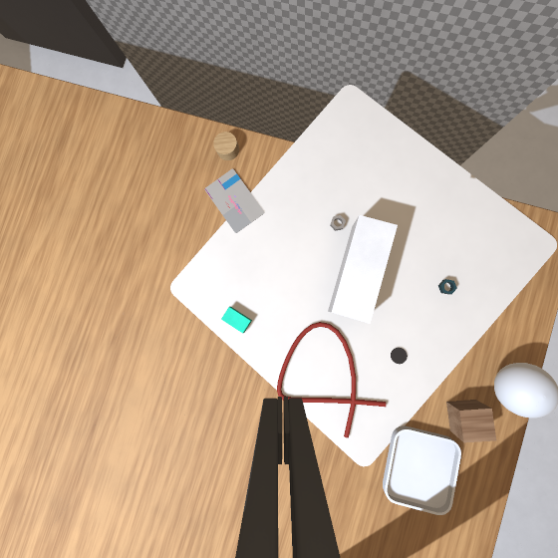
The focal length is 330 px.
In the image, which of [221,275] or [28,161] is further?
[28,161]

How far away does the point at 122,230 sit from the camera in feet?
1.680

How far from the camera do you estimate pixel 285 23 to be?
2.376 feet

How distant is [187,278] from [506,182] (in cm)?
131.3

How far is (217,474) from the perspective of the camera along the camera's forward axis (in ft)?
1.550

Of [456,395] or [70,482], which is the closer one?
[456,395]

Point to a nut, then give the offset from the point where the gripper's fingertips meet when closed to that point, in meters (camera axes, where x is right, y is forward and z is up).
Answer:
(337, 218), offset (0.083, 0.338, 0.144)

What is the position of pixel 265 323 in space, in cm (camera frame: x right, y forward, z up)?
(-2.0, 48.2, -6.5)

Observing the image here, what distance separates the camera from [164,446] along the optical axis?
481mm

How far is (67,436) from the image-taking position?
19.41 inches

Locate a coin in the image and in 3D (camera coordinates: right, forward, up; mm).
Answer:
(399, 356), at (168, 462, -108)

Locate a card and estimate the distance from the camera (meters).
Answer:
(234, 200), 0.499 meters

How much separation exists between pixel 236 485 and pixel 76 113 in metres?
0.625

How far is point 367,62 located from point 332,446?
80.3 centimetres

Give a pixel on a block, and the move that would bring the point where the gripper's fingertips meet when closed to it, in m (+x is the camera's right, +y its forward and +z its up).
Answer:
[363,269], offset (0.104, 0.274, 0.068)

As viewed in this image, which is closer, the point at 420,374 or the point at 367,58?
the point at 420,374

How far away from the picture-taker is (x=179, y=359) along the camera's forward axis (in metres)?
0.490

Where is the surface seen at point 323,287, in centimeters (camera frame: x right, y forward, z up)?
(6.4, 48.0, -1.2)

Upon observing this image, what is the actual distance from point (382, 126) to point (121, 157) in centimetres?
40.6

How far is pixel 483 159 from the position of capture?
4.171 feet

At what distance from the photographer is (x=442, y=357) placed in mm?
460
